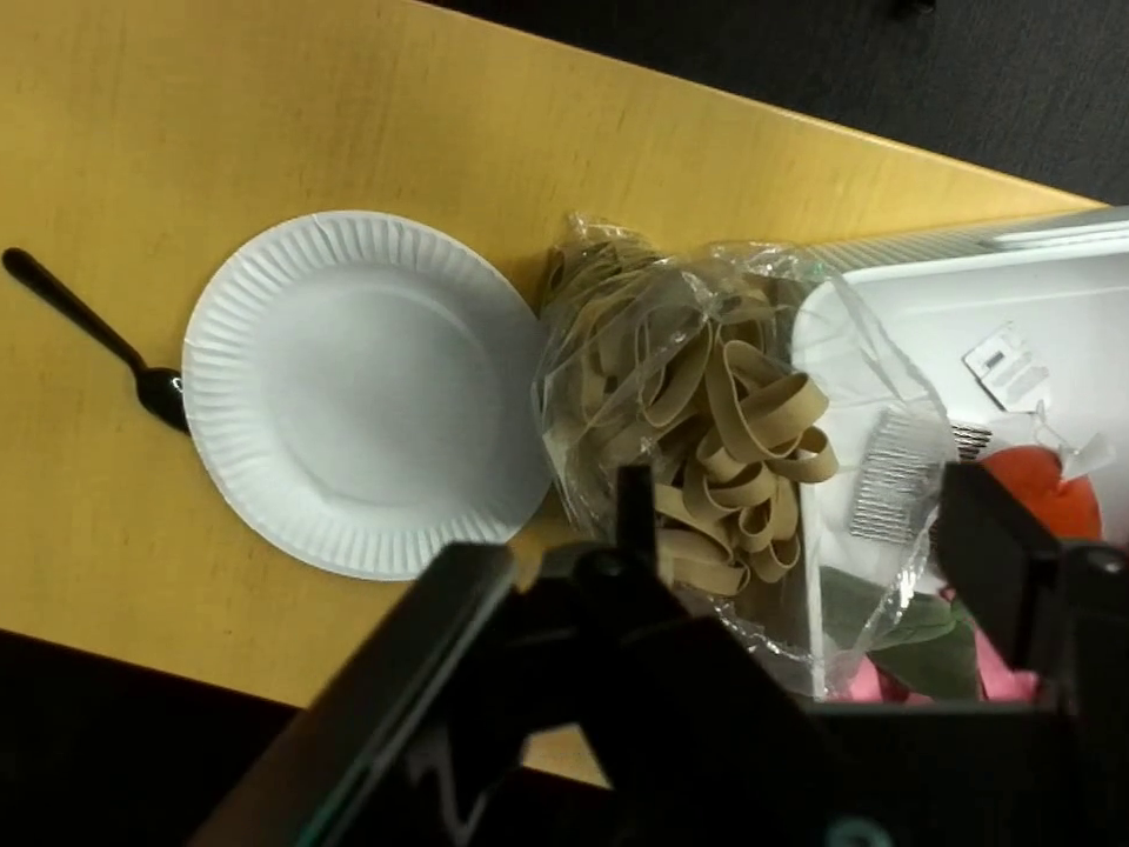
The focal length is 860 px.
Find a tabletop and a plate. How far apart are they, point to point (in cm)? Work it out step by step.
Tabletop: pixel (80, 154), depth ~ 48.4 cm
Plate: pixel (373, 388), depth ~ 51.9 cm
Difference across the image ~ 20.1 cm
Depth difference = 51.9 - 48.4 = 3.5 cm
Total distance = sqrt(difference across the image**2 + depth difference**2) = sqrt(20.1**2 + 3.5**2) = 20.4 cm
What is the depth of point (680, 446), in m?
0.340
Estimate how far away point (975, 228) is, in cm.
44.2
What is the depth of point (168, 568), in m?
0.565
